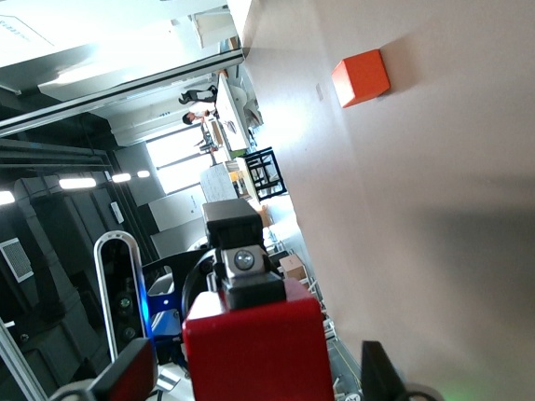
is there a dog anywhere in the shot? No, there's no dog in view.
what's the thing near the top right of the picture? an orange-red block
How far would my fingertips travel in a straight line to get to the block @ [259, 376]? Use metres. 0.015 m
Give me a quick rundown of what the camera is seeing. The view is tilted on its side, with a small orange-red block sitting on a plain, light-coloured surface. Red and black robot hardware fills the lower middle, with a blue glow beside it. Behind it is a room with a black ceiling, strip lights, a bright window and a person near a white table.
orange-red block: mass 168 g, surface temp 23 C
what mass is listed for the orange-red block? 168 g
